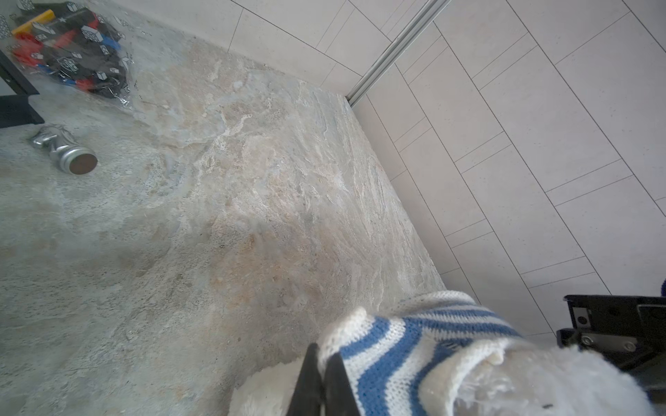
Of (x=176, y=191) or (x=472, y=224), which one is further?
(x=472, y=224)

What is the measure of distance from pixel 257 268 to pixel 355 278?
0.655 ft

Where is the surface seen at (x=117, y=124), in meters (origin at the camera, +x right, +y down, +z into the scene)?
(-0.248, -0.110, 0.283)

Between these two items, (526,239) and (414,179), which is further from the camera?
(414,179)

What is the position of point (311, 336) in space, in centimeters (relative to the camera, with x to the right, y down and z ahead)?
(-1.4, 15.4, 33.4)

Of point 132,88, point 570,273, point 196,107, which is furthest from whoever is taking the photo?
point 570,273

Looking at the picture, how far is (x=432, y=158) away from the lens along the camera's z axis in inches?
28.44

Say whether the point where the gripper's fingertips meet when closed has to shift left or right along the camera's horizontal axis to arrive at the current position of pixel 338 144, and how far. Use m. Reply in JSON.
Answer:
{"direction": "right", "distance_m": 0.045}

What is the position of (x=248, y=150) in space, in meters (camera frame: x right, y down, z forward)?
(-0.128, -0.115, 0.405)

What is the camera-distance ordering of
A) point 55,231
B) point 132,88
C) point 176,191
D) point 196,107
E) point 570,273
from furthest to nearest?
point 570,273 → point 196,107 → point 132,88 → point 176,191 → point 55,231

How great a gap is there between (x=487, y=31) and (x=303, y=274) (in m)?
0.74

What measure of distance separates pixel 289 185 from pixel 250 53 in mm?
341

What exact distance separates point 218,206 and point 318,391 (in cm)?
29.9

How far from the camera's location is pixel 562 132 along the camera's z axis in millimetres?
545

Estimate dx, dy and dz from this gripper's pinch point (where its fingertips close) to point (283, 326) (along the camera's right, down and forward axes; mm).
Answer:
(-51, 80, 218)

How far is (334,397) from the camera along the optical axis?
6.5 centimetres

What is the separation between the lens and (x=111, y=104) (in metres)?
0.29

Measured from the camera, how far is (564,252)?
1.873 ft

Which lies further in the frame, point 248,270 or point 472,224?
point 472,224

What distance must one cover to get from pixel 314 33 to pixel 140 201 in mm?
551

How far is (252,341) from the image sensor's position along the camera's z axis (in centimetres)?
27.9

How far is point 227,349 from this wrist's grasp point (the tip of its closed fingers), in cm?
21.1

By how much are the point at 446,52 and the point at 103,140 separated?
31.74 inches

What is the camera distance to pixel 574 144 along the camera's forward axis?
1.757ft

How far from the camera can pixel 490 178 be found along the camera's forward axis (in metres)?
0.64

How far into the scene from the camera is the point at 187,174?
31.4 centimetres

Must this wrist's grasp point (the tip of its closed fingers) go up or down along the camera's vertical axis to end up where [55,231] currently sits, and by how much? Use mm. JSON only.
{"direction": "up", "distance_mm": 43}
